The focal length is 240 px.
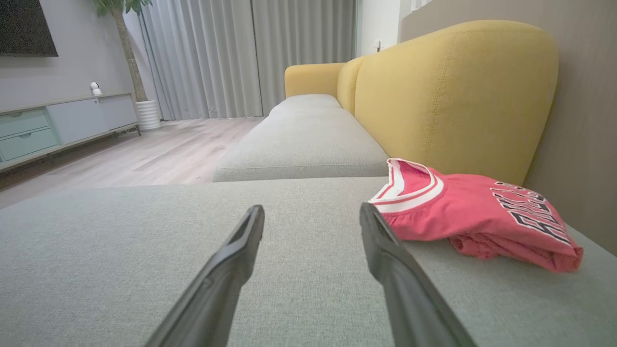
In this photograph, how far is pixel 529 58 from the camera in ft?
1.592

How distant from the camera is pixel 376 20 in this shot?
84.02 inches

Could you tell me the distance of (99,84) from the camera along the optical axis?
8.094 feet

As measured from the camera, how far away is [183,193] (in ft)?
1.430

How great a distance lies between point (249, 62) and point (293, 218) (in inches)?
146.09

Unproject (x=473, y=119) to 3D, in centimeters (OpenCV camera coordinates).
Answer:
(38.4, -16.9, 54.3)

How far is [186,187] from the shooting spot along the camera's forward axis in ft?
1.533

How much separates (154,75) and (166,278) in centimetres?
414.3

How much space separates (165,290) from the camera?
0.767ft

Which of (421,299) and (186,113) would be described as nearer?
(421,299)

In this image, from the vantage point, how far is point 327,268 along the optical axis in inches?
9.95

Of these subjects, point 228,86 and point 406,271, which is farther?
point 228,86

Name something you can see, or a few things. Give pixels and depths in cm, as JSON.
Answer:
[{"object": "garment", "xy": [482, 217], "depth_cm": 23.1}]

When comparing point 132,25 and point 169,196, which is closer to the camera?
point 169,196

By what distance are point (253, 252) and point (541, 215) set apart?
30.8 centimetres

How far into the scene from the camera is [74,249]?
295 millimetres

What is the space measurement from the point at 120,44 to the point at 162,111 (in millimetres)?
1037

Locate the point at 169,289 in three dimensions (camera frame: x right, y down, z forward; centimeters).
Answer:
(-13.9, 9.8, 23.5)
